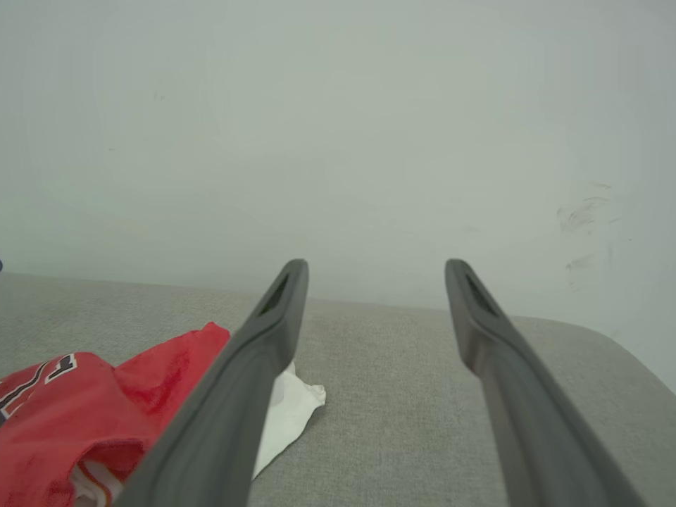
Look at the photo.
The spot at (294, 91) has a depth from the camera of 56.5 cm.
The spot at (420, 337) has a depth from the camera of 39.3 cm.
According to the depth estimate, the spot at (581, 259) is 58.6 cm from the camera.
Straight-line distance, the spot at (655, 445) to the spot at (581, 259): 40.0 cm.
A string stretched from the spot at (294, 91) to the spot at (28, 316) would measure 46.5 cm.
